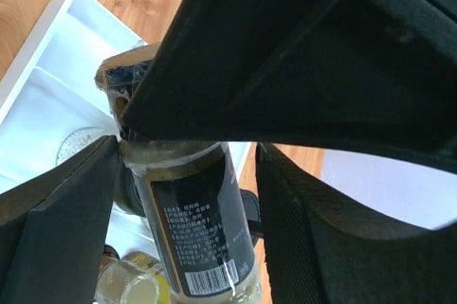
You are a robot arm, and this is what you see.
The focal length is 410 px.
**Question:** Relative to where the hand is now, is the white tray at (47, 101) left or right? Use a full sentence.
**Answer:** The white tray at (47, 101) is positioned to the gripper's left.

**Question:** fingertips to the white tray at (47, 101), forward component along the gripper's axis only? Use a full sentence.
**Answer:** Moving straight along its axis, the tool tip reaches the level of the white tray at (47, 101) after 13.9 centimetres.

